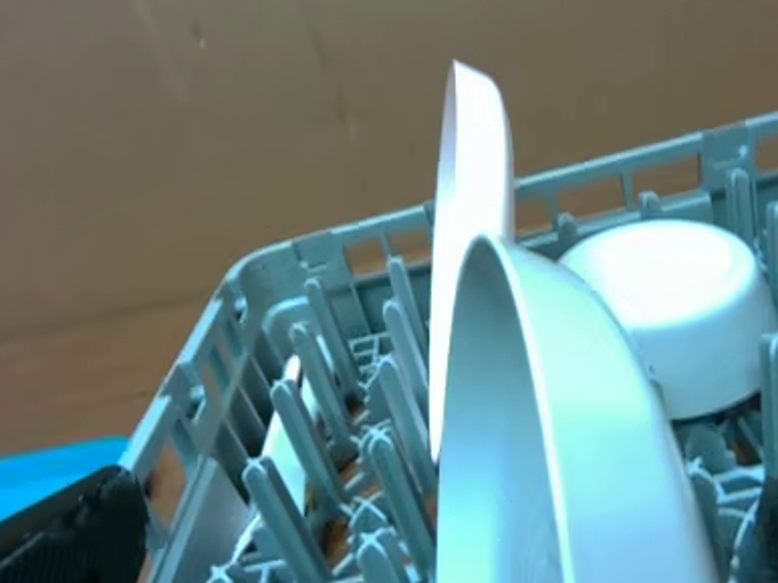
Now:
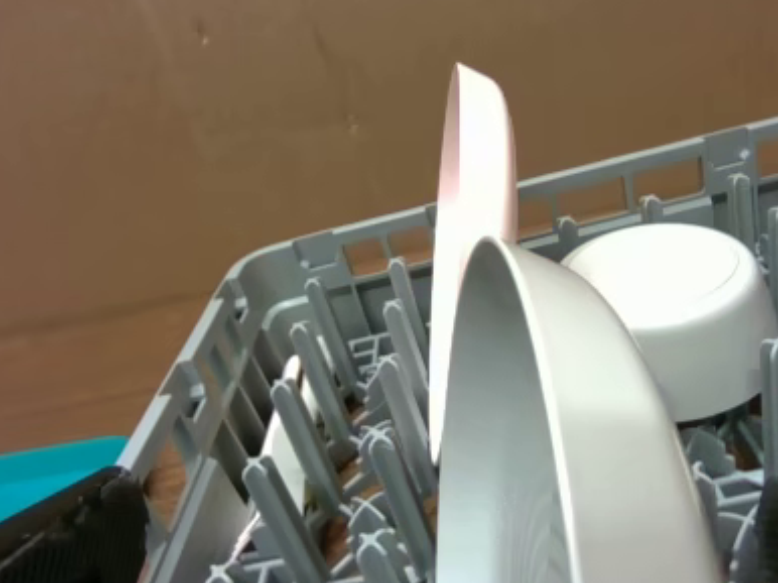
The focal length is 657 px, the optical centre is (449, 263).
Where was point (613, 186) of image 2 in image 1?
[612, 183]
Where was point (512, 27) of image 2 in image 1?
[510, 25]
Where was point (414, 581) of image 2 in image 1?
[414, 581]
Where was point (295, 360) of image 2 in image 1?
[295, 360]
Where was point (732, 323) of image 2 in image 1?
[731, 320]
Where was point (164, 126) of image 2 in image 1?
[162, 127]
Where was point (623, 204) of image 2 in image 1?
[622, 201]
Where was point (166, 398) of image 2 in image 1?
[166, 399]
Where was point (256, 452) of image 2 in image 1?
[257, 453]
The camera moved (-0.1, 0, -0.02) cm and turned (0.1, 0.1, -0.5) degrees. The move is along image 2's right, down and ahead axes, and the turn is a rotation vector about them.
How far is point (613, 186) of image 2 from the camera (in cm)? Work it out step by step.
Same point in image 1: (612, 183)
Lens distortion: small
Corrected for the turn = (612, 183) rotated by (-0.1, -0.1, 0.5) degrees = (611, 186)
Shift in x = 611 − 613 = -2 px, too small to triangulate
Estimated depth ≈ 44.7 cm
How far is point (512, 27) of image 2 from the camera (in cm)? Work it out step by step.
Same point in image 1: (510, 25)
Lens distortion: small
Corrected for the turn = (510, 25) rotated by (-0.1, -0.1, 0.5) degrees = (511, 27)
Shift in x = 511 − 512 = -1 px, too small to triangulate
Estimated depth ≈ 55.5 cm
